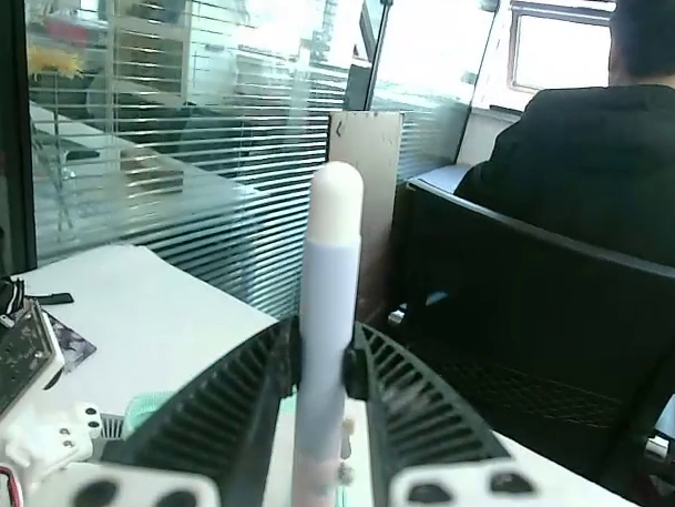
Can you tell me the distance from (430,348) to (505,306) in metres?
0.193

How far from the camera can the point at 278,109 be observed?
3.911 ft

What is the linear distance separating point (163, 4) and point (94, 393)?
0.641m

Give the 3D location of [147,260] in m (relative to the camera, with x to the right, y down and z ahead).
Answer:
(-0.321, 0.011, 0.852)

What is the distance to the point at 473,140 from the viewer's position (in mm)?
2222

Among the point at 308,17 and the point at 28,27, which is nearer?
the point at 28,27

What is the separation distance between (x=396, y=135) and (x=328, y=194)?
1518mm

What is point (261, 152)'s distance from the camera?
1200 mm

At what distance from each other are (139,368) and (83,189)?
392mm

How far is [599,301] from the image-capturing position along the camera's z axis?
2.611ft

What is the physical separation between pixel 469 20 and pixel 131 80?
1.403m

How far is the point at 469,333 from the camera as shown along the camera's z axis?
0.946m

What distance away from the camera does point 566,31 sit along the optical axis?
6.226 ft

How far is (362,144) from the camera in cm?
143.5

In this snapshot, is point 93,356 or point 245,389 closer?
point 245,389

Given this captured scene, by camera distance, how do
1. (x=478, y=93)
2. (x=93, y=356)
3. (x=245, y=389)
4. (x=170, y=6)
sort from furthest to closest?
(x=478, y=93) > (x=170, y=6) > (x=93, y=356) > (x=245, y=389)

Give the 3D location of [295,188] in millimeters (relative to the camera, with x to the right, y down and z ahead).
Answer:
(-115, -178, 1361)

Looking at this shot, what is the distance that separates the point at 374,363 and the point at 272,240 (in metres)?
1.247

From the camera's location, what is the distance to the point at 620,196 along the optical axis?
2.585ft

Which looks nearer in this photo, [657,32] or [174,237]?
[657,32]

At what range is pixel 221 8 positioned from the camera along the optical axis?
949 mm

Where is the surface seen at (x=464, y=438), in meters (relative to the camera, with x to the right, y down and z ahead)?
(0.023, 0.034, 0.091)

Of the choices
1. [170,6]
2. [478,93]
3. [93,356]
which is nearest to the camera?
[93,356]
